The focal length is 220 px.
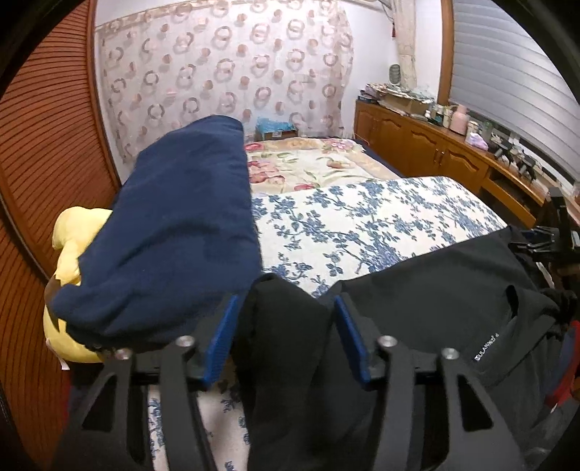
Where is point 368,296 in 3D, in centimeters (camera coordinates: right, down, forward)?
(7.8, 5.4, 20.0)

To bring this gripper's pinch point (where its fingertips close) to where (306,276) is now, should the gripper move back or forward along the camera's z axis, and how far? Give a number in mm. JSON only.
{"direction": "forward", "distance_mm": 105}

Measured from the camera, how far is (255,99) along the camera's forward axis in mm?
1686

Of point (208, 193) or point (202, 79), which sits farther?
point (202, 79)

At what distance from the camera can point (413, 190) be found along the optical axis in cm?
38.5

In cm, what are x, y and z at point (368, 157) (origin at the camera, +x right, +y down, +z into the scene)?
(50.4, -51.8, 124.9)

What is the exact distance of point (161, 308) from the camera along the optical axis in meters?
0.12

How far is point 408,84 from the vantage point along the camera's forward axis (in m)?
1.48

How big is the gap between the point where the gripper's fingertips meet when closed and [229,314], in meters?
0.04

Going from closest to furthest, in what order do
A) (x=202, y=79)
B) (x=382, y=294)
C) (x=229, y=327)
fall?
1. (x=229, y=327)
2. (x=382, y=294)
3. (x=202, y=79)

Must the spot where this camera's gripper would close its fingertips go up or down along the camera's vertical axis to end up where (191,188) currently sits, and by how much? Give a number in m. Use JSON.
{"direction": "up", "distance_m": 0.083}

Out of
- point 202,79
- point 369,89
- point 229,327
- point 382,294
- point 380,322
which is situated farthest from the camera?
point 369,89

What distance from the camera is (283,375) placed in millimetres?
105

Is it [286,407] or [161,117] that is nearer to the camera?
[286,407]

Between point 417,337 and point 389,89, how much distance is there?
1964 millimetres

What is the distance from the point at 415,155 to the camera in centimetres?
144.2

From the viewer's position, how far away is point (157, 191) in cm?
18.8

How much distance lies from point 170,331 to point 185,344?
0.06 m

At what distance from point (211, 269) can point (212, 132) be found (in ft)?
0.62

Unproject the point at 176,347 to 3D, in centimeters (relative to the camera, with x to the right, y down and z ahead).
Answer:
(-4.1, 3.9, 6.7)

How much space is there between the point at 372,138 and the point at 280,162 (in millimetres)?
1287

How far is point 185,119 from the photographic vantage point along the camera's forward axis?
1.60 meters

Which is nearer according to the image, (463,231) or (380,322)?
(380,322)

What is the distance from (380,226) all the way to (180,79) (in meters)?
1.99

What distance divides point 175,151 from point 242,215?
0.14 m

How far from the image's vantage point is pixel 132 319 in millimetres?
106

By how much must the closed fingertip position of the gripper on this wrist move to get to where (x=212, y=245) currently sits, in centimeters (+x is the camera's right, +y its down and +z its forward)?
(-5.3, -3.2, 2.3)
